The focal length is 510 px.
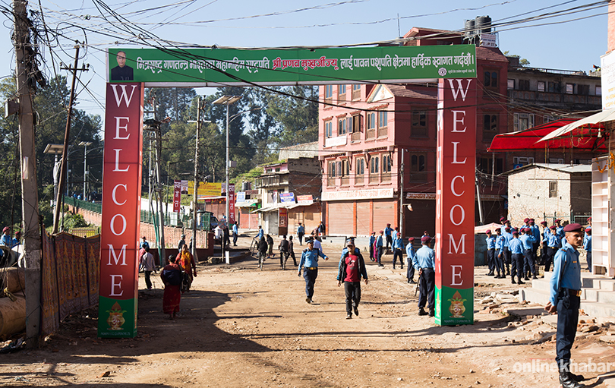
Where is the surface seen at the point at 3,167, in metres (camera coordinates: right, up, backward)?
(-29.82, 2.61, -50.25)

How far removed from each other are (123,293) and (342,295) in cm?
778

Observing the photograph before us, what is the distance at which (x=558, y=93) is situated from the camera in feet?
139

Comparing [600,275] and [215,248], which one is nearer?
[600,275]

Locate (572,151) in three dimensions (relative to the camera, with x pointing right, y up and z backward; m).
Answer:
(7.00, 1.12, -13.55)

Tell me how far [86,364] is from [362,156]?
3514 cm

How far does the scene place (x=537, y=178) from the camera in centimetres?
3291

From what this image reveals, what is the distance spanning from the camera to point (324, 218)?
152 ft

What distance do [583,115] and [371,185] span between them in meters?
17.0

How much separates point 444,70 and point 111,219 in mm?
7617

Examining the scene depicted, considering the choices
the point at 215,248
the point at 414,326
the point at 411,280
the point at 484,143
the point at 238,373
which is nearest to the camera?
the point at 238,373

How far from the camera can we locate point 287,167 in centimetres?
5422

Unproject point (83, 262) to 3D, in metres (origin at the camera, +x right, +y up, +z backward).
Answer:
(-5.84, -1.78, -13.34)

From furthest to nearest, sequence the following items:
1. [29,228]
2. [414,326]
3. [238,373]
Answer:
[414,326]
[29,228]
[238,373]

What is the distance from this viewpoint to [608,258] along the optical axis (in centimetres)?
1241

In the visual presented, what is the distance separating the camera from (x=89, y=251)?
46.2 ft

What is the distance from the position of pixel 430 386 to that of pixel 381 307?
289 inches

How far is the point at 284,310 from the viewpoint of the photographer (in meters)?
13.6

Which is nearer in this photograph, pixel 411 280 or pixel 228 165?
pixel 411 280

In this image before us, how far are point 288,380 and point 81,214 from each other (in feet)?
183

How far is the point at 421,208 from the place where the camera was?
129ft

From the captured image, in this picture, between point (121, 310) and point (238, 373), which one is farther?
point (121, 310)

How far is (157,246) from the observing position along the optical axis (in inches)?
1188
